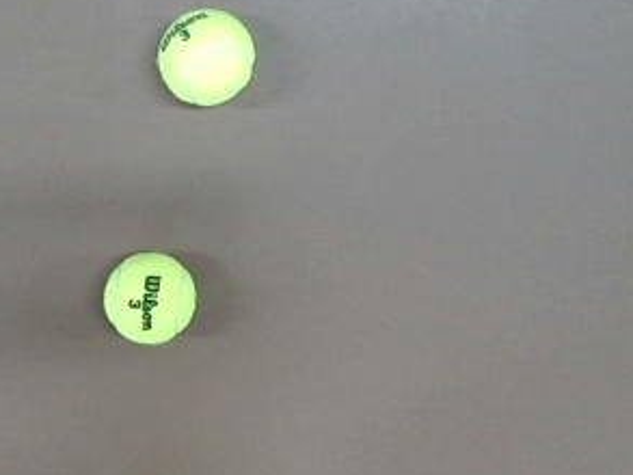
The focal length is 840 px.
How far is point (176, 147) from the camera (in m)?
0.642
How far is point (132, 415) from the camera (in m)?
0.688
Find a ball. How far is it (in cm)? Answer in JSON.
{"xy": [208, 46], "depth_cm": 57.1}
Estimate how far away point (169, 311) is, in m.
0.616
